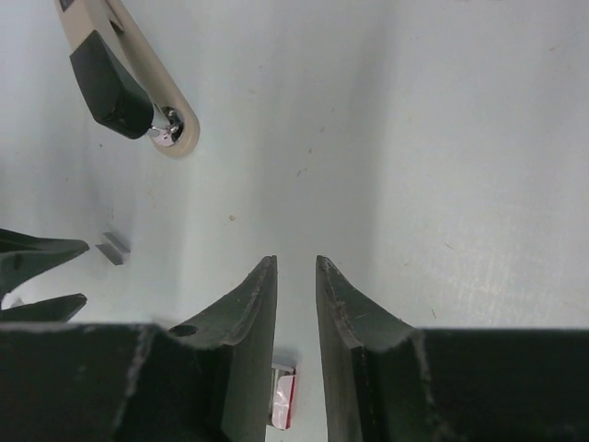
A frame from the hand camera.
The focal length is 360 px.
Input: what is distance of the stapler at (115, 83) to the camera
A. 7.9 inches B. 3.7 inches C. 0.8 inches D. 1.7 inches
Output: A
Input: Which one is more distant from the lens: the spot at (389, 209) or the spot at (152, 51)?
A. the spot at (389, 209) B. the spot at (152, 51)
Output: B
Input: does the spot at (422, 157) exceed 10 inches in distance from the camera
A. No B. Yes
Output: A
